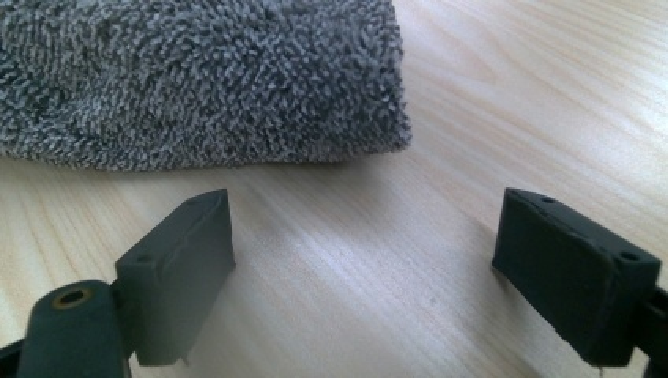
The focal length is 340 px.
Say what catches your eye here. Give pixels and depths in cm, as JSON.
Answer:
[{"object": "sock", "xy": [196, 77], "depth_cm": 8.5}]

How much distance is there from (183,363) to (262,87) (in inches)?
2.91

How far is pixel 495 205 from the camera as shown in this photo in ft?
0.36

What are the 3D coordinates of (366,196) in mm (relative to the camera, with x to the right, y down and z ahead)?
(11, 2, 112)

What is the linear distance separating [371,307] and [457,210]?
4.2 centimetres

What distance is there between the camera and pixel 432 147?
121 millimetres

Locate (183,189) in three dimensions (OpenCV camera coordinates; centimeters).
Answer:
(-4.6, 0.0, 10.6)

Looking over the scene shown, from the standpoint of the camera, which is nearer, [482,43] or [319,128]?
[319,128]

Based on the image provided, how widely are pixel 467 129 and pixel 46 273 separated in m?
0.14

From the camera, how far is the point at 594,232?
0.216 ft

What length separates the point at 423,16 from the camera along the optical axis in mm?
156

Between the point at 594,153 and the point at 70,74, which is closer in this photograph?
the point at 70,74

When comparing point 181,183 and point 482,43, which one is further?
point 482,43

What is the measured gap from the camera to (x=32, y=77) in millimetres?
90

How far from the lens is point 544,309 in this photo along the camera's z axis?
74mm

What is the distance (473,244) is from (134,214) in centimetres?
10.7

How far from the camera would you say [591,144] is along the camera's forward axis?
0.398 ft

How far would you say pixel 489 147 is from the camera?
0.397ft
